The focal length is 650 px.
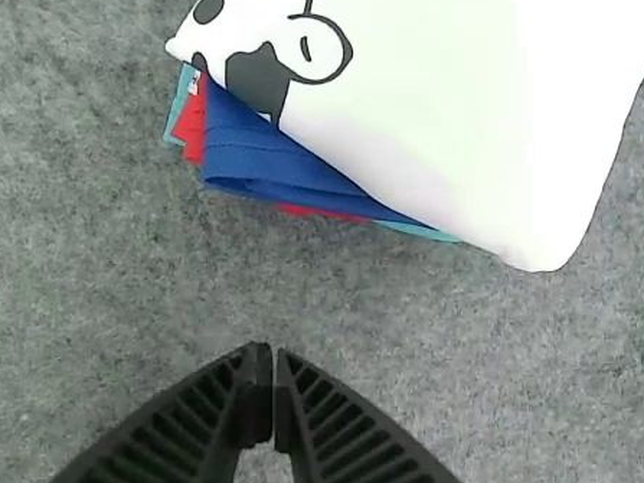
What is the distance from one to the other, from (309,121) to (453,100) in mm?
46

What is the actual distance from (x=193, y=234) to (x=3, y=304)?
0.254ft

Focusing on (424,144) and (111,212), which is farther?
(111,212)

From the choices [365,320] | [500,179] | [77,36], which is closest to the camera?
[500,179]

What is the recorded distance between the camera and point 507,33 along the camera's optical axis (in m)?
0.215

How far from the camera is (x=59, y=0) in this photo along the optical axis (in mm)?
251

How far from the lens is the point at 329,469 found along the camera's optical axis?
99 millimetres

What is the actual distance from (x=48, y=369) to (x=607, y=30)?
9.35 inches

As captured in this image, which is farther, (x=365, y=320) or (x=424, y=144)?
(x=365, y=320)

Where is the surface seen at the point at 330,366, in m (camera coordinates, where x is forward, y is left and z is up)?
(0.281, -0.004, -0.055)

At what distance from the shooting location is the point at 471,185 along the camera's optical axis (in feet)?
0.662

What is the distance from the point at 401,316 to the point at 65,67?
6.73 inches

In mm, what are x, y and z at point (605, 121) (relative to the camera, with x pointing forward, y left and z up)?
(207, -90, 38)

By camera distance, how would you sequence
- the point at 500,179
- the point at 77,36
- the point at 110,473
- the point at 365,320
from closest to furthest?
the point at 110,473 → the point at 500,179 → the point at 77,36 → the point at 365,320

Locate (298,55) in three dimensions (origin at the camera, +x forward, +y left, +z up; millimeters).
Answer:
(204, 7, 58)

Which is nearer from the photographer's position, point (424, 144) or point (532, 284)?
point (424, 144)

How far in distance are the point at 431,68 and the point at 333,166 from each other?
44 mm

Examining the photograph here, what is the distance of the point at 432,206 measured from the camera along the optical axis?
20.5cm

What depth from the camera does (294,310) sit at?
27.6cm

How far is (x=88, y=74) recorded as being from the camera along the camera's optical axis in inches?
10.01

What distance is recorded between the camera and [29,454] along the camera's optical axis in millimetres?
256

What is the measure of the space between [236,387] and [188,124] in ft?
0.478

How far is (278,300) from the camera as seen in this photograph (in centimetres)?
27.5
